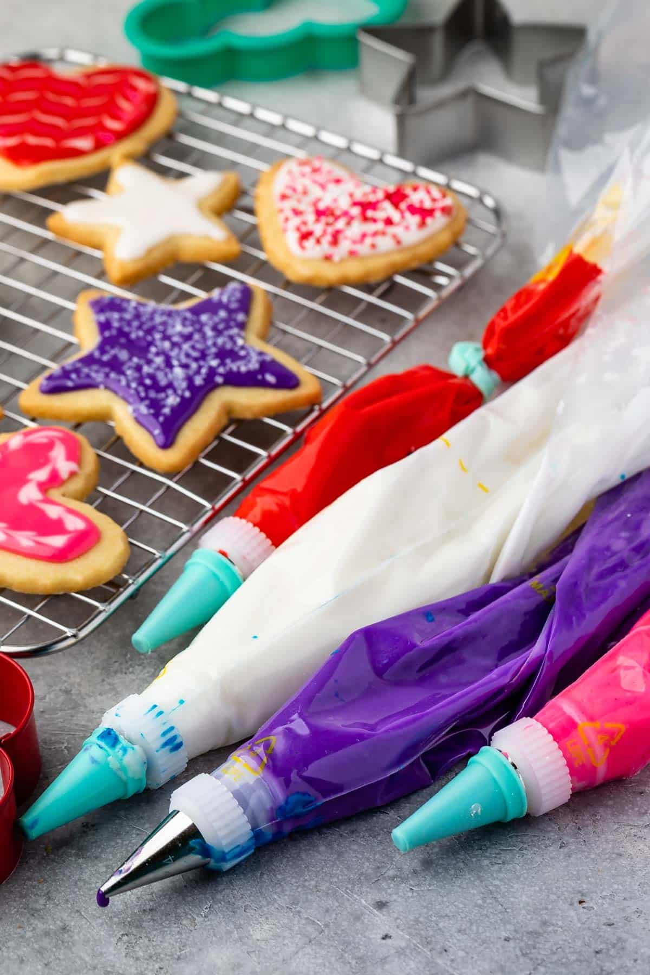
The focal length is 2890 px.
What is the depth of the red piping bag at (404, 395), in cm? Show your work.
Endpoints: (141, 625), (609, 254)
Actual size ≈ 16.8 cm
Size in the image = √((609 - 141)² + (625 - 254)²) = 597 px
Distance = focal length · actual size / size in the image = 2890 · 16.8 / 597 = 81.3 cm
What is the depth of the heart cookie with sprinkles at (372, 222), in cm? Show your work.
Endpoints: (256, 186), (462, 234)
Actual size ≈ 6.6 cm
Size in the image = √((462 - 256)² + (234 - 186)²) = 212 px
Distance = focal length · actual size / size in the image = 2890 · 6.6 / 212 = 90.0 cm
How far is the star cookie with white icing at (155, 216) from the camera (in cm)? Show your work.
Endpoints: (47, 227), (240, 180)
Actual size ≈ 6.2 cm
Size in the image = √((240 - 47)² + (227 - 180)²) = 199 px
Distance = focal length · actual size / size in the image = 2890 · 6.2 / 199 = 90.0 cm
